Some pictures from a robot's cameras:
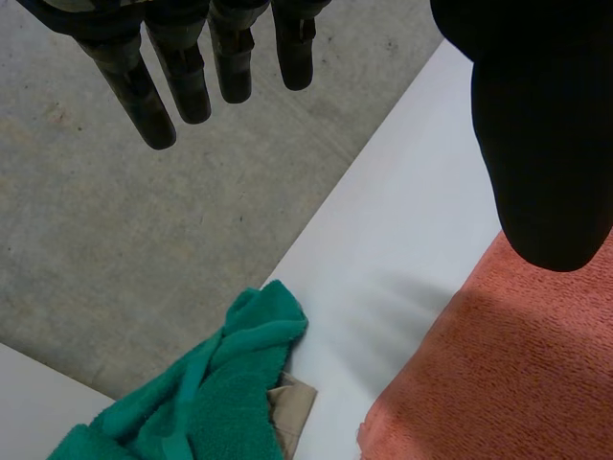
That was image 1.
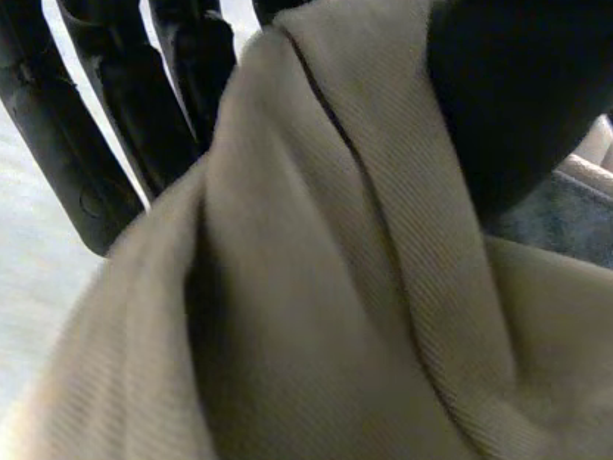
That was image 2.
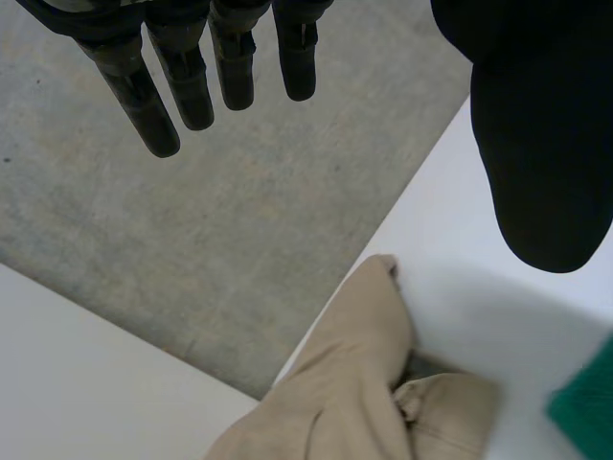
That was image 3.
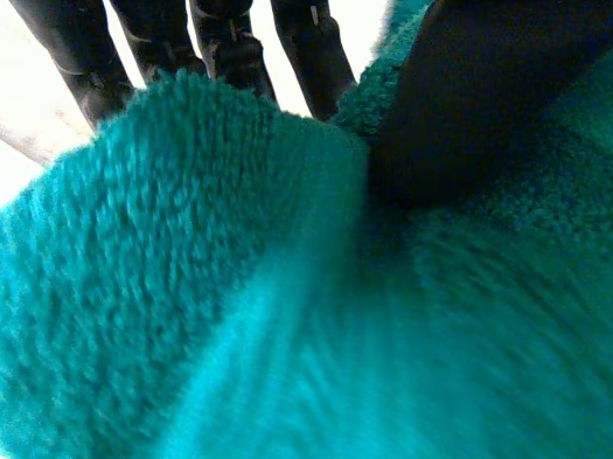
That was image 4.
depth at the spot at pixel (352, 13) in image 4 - 16.8in
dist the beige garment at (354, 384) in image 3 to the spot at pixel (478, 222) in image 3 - 7.2in
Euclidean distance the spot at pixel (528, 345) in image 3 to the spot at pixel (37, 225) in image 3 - 22.7in
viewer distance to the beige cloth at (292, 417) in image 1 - 12.3in
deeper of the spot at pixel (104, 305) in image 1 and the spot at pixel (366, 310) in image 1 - the spot at pixel (104, 305) in image 1
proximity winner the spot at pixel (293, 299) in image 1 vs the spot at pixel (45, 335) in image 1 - the spot at pixel (293, 299) in image 1
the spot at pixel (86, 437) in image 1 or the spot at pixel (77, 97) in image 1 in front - the spot at pixel (86, 437) in image 1
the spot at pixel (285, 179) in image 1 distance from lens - 26.0in
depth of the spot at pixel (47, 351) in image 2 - 22.5in
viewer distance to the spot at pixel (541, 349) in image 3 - 8.3in
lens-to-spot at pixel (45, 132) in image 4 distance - 16.7in
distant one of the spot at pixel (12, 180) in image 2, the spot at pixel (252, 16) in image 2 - the spot at pixel (252, 16) in image 2
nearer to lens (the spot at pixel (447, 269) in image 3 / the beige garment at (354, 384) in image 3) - the beige garment at (354, 384) in image 3
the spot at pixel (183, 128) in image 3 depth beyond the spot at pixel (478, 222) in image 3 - 6.6in
